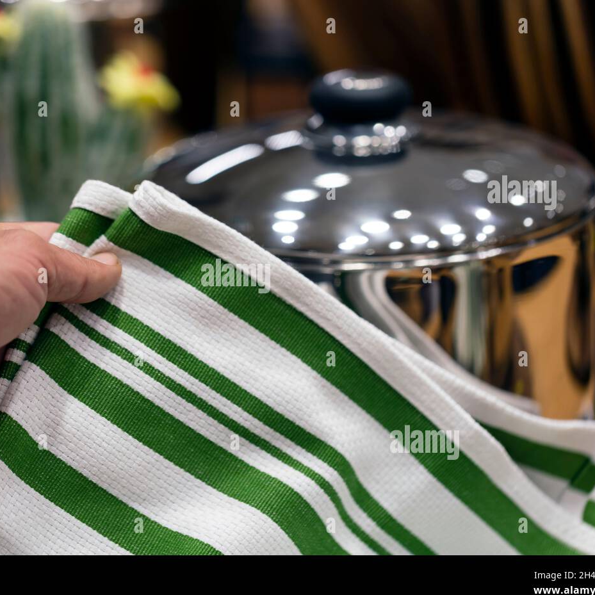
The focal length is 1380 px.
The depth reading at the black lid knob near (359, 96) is 83.0 cm.
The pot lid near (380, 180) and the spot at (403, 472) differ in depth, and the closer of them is the spot at (403, 472).
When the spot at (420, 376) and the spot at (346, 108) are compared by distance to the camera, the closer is the spot at (420, 376).
